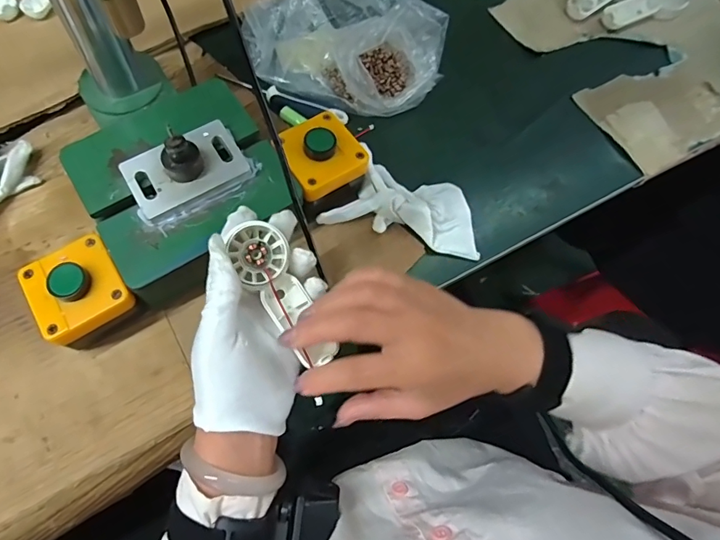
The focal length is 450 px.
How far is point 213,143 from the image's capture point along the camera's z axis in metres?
0.369

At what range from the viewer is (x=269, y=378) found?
0.294m

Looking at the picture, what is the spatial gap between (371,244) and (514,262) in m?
0.890

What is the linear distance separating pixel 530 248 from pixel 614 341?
875 millimetres

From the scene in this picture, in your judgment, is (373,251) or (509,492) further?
(373,251)

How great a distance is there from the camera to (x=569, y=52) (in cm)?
54.7

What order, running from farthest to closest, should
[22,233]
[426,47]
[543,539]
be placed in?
[426,47], [22,233], [543,539]

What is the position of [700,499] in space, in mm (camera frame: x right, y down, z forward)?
(208, 142, 322)

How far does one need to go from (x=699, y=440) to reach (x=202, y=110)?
0.443 meters

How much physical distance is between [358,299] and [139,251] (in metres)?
0.187

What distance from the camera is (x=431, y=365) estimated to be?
0.291 m

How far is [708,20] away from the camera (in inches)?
23.38

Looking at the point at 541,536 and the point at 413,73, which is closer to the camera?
the point at 541,536

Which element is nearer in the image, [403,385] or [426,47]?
[403,385]

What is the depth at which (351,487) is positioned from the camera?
1.161 ft

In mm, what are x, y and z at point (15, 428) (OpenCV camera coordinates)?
(-276, 127, 333)

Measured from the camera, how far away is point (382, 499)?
34.2cm

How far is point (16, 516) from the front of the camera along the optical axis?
0.318m

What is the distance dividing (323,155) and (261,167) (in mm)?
56

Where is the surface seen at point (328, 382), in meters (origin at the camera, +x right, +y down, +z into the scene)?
(-0.021, 0.069, 0.284)

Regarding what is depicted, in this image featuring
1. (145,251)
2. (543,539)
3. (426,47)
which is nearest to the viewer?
(543,539)

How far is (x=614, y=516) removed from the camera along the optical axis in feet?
0.889

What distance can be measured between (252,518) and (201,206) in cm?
23.0
